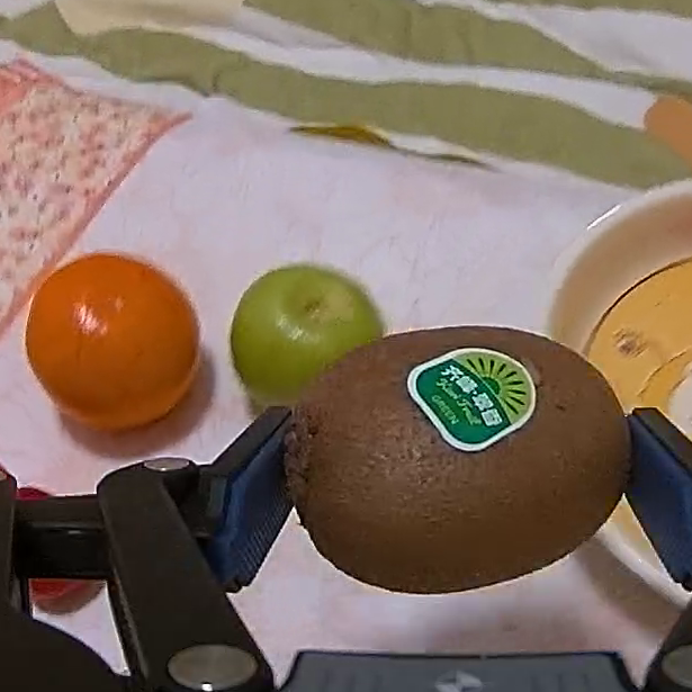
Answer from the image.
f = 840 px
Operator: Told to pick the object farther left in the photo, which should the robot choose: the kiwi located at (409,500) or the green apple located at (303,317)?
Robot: the green apple
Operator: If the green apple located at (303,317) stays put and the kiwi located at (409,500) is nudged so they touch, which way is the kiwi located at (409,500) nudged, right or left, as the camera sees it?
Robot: left
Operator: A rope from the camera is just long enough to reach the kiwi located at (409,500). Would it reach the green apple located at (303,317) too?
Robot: no
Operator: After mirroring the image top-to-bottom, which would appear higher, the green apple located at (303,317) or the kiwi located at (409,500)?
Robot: the kiwi
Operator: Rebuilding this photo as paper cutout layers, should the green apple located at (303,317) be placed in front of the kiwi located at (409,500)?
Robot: no
